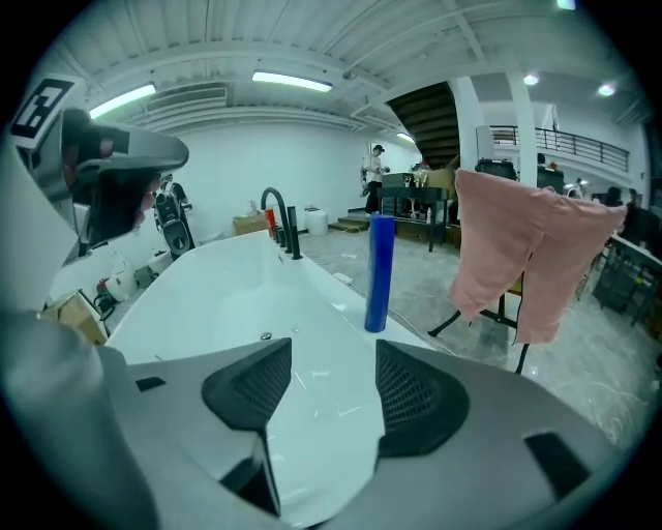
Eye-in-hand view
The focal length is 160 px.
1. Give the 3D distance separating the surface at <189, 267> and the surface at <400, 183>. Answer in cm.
319.8
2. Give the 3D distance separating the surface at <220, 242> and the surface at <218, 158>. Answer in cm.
243.0
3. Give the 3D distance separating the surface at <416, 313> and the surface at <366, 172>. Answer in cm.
325.0
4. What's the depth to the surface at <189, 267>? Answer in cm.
92.1
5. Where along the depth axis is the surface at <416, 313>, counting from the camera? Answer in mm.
1009
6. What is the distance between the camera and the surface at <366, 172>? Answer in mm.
3220
